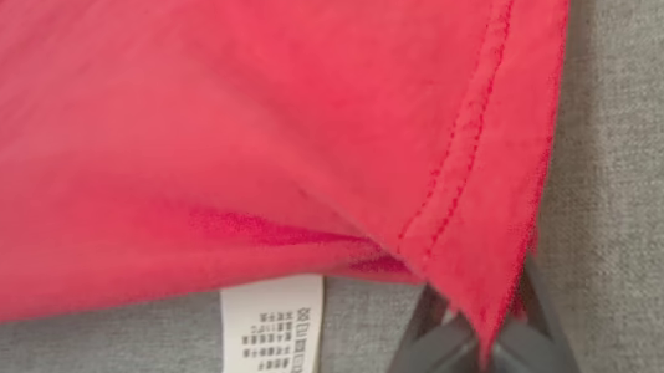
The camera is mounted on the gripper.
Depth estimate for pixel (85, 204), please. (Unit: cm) The camera is 18.7 centimeters from pixel (85, 204).
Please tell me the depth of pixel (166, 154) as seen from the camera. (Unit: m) It's roughly 0.167 meters from the lens.
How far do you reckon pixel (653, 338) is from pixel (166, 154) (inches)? It's about 4.8 inches.
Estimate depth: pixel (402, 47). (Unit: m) Approximately 0.154 meters.
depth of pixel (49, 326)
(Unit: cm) Around 21.0 centimeters.
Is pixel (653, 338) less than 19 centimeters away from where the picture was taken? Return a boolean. true
